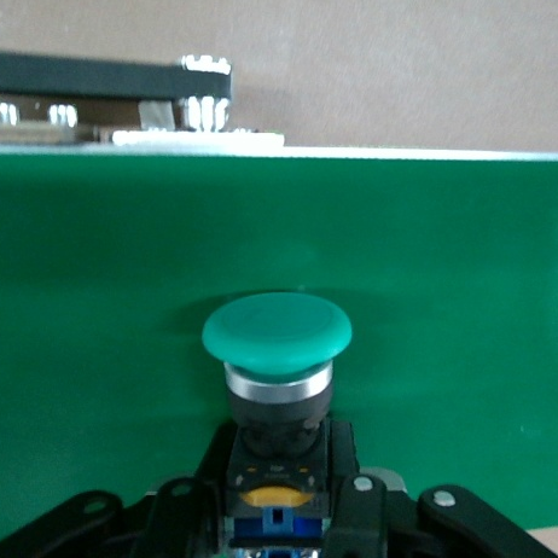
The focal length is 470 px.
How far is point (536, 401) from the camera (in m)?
0.17
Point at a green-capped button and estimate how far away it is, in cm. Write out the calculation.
Location: (274, 333)
Endpoints: (203, 333), (350, 333)
Span in the image = 350 − 203 = 147 px
True span ≈ 3.9 cm
Depth = focal length × true span ÷ span in the image = 470 × 3.9 ÷ 147 = 12.5 cm
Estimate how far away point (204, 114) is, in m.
0.16
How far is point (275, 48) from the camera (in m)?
0.19
